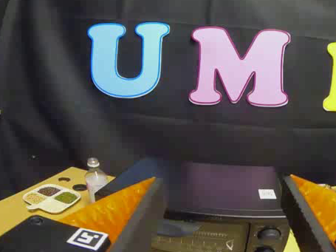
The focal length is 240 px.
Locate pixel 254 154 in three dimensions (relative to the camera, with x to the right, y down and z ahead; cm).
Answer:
(30.9, 12.9, 84.6)

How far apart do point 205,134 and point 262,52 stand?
399mm

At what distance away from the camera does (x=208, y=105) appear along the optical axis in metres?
0.846

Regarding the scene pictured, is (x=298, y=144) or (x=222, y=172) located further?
(x=298, y=144)

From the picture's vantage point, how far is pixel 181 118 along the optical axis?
2.854 feet

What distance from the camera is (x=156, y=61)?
2.772ft

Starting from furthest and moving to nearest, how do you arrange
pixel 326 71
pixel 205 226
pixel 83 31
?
pixel 83 31
pixel 326 71
pixel 205 226

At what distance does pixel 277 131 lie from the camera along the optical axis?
814 millimetres

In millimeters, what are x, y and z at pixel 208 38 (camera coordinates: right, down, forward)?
(135, -354, 800)

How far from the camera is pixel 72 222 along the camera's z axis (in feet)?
0.325

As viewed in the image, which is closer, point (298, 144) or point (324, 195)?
point (324, 195)

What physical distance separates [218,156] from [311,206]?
0.783m

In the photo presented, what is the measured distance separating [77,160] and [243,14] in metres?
0.923

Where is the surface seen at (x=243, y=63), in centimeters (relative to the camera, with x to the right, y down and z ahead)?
(26.6, -25.2, 79.6)

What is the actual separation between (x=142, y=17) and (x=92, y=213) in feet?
2.867

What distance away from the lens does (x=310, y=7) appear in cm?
70.1

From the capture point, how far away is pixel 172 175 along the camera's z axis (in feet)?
1.554

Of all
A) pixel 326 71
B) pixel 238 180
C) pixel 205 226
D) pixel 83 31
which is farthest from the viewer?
pixel 83 31

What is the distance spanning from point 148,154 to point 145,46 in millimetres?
457

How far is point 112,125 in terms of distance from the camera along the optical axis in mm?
910

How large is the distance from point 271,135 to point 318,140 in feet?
0.636

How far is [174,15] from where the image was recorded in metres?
0.803
